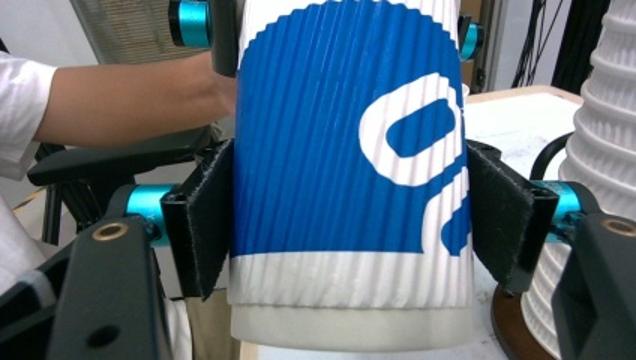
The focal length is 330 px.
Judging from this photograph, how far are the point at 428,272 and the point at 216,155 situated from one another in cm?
6.4

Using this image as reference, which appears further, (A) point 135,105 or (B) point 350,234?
(A) point 135,105

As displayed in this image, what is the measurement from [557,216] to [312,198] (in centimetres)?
6.1

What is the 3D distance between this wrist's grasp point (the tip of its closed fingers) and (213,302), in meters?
0.33

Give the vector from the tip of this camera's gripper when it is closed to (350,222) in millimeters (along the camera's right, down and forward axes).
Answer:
(-2, 3, -39)

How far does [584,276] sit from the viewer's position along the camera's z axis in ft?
0.22

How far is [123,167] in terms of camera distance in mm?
420

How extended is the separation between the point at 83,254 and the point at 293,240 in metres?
0.04

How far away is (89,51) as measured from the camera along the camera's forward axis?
2022 mm

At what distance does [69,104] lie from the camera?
13.27 inches

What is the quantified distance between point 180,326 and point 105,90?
0.872 ft

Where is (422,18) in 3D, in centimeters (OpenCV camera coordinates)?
(2.6, -3.9, 7.9)

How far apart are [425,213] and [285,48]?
0.05m

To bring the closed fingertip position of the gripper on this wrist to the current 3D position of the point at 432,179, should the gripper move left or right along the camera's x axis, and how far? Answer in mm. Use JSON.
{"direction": "right", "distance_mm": 18}

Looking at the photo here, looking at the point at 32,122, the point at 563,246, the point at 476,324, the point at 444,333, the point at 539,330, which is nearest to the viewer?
the point at 444,333

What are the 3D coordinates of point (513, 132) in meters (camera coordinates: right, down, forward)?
(0.282, -0.067, 0.466)

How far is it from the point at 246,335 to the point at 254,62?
68mm

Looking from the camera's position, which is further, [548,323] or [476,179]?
[548,323]

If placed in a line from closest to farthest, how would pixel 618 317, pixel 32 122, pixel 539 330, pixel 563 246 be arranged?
pixel 618 317
pixel 563 246
pixel 539 330
pixel 32 122

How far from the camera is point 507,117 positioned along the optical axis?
1.675ft

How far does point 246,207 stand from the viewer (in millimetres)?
83

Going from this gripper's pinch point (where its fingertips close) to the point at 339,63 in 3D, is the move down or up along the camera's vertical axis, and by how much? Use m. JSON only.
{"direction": "up", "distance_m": 0.034}

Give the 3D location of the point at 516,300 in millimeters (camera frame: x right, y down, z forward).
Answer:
(138, 84, 224)

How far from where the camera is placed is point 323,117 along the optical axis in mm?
76

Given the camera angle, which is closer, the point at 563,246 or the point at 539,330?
the point at 563,246

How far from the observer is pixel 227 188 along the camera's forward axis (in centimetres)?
9.4

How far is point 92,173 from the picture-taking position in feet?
1.38
